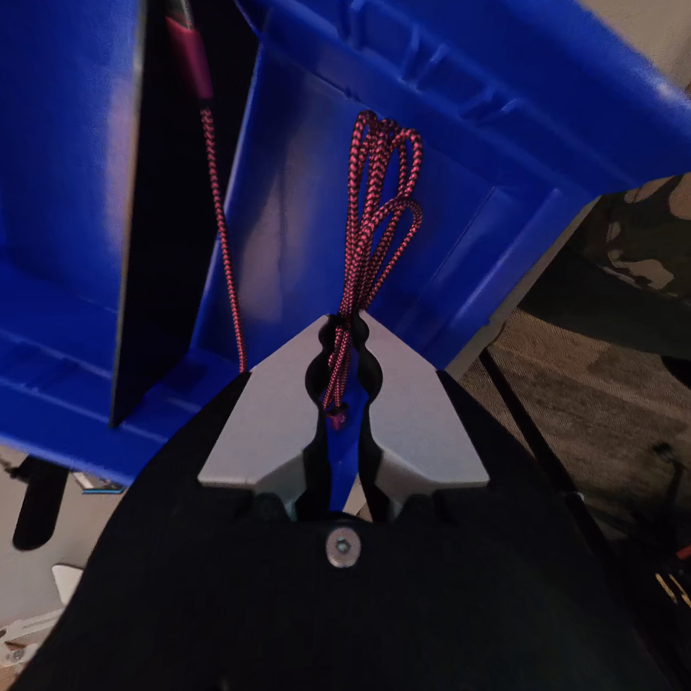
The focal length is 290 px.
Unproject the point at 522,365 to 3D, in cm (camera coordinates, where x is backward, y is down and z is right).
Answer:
(-99.3, 7.0, 60.7)

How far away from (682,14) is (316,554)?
9.10 inches

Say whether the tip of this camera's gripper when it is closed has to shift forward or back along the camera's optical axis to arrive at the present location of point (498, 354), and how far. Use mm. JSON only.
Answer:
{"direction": "forward", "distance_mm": 827}

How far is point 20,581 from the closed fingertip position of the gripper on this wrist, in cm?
89.2

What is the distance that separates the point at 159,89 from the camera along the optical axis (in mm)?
88

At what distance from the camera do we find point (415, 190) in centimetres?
15.5

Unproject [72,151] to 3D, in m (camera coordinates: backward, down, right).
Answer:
(-0.162, -0.108, -0.152)

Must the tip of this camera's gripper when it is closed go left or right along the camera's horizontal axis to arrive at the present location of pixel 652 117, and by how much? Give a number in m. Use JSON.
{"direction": "right", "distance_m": 0.064}

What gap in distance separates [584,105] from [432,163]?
0.090m

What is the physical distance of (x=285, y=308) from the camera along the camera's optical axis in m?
0.199

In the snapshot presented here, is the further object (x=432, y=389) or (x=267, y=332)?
(x=267, y=332)

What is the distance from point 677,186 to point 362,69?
205 mm

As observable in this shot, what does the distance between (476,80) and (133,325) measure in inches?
6.08

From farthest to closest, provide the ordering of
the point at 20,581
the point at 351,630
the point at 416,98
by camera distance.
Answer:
the point at 20,581 → the point at 416,98 → the point at 351,630

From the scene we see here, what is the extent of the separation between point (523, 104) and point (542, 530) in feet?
0.337

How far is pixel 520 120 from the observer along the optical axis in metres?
0.085

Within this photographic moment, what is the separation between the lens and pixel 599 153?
81mm

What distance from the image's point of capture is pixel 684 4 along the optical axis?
0.116 metres

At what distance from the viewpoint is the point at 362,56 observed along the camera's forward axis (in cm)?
9.5

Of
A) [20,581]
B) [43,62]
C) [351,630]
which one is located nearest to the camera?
[351,630]

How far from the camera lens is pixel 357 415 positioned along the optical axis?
0.683 feet

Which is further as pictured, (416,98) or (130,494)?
(416,98)

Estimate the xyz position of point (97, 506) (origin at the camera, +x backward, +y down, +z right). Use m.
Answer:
(-0.394, 0.219, -0.337)

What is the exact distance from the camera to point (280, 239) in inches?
6.92

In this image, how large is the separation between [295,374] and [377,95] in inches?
4.69

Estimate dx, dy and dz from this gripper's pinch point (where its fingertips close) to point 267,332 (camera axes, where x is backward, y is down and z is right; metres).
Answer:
(-0.057, 0.006, -0.056)

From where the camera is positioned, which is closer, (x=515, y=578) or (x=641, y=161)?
(x=515, y=578)
